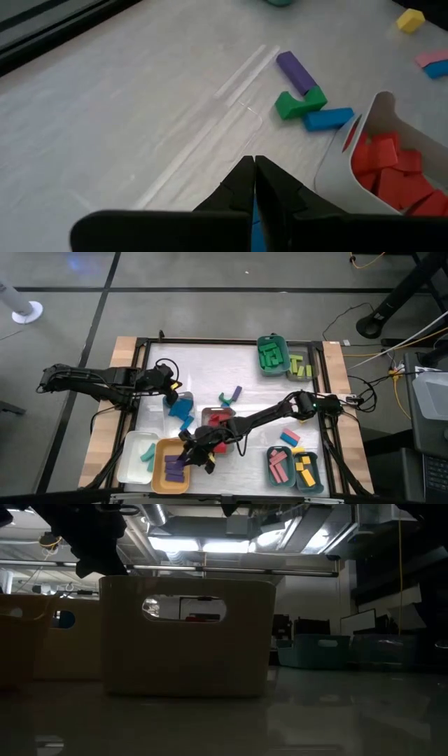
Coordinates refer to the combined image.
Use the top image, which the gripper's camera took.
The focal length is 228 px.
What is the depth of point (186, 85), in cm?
32.7
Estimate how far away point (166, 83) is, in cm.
32.2
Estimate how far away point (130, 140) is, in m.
0.275
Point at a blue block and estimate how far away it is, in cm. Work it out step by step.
Location: (328, 117)
Opposite edges: (327, 109), (330, 129)
Size in the image = sqrt((330 - 327)**2 + (129 - 109)**2) = 20 px
True size ~ 2.9 cm
Depth = focal length * true size / size in the image = 228 * 2.9 / 20 = 33.1 cm
